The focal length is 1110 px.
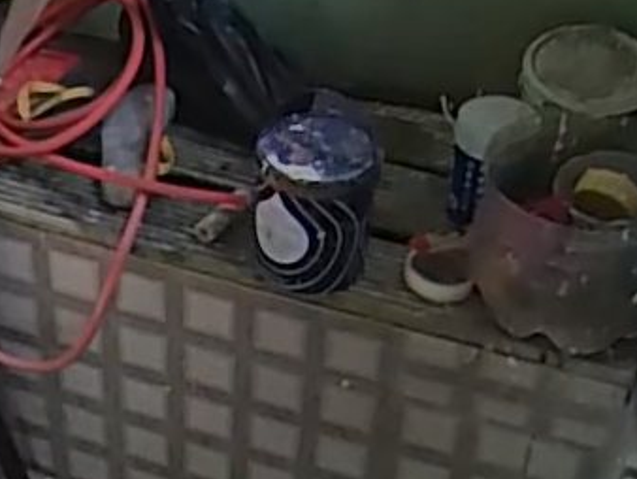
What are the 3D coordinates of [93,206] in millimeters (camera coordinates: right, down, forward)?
(-299, -44, 1468)

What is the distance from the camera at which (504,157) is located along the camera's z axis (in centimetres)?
134.7

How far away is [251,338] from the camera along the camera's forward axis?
1.45m

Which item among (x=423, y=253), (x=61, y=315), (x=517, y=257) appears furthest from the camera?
(x=61, y=315)

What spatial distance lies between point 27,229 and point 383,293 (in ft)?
1.59

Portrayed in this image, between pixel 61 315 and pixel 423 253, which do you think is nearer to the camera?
pixel 423 253

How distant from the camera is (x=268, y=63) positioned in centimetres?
152.8

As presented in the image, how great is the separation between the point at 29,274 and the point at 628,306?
79.6 cm

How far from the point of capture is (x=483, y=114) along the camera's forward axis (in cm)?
137.6

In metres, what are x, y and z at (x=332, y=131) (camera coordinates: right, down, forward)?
(0.017, -0.132, 1.342)

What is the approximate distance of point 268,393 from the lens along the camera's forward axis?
151.5cm

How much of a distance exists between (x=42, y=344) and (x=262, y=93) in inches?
18.86

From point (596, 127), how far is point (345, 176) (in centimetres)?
31.8

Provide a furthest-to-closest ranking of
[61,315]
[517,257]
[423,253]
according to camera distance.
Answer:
1. [61,315]
2. [423,253]
3. [517,257]

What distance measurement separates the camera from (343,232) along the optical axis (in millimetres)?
1292

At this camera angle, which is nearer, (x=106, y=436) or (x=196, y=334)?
(x=196, y=334)

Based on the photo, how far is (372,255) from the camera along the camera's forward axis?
1425mm

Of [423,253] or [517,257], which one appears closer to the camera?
[517,257]

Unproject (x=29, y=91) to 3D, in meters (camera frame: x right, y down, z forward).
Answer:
(-0.429, -0.219, 1.631)

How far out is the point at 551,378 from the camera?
1329 millimetres

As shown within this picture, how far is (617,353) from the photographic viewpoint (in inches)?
50.36

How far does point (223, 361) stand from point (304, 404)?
12.4 centimetres

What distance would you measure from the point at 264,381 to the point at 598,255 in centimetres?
51.7
